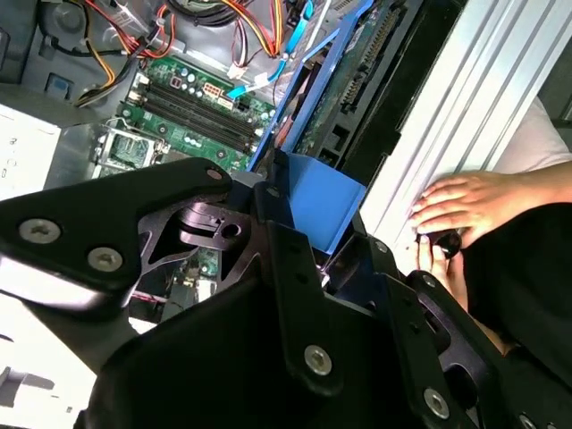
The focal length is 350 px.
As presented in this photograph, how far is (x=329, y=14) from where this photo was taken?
29.8cm

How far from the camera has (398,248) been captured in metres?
0.56

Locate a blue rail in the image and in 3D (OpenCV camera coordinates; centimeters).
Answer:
(315, 204), at (1.1, -0.3, 12.7)

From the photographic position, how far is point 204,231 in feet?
0.37

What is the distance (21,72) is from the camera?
383mm

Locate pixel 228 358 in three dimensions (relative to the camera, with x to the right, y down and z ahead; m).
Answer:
(-0.010, 0.027, 0.065)

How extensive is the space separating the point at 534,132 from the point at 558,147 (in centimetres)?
6.1

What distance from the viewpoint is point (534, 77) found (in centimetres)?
52.0

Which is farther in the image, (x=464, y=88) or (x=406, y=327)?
(x=464, y=88)

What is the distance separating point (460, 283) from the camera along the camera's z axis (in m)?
0.55

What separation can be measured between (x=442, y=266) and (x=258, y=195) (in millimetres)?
464

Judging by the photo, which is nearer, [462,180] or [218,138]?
[218,138]

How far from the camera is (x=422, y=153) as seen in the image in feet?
1.71

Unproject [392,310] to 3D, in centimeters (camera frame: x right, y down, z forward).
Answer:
(2.7, 2.5, 8.9)

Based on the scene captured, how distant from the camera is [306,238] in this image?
0.10m

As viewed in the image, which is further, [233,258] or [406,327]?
[233,258]

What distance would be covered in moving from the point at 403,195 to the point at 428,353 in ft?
1.58

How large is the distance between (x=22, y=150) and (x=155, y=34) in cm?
18.9
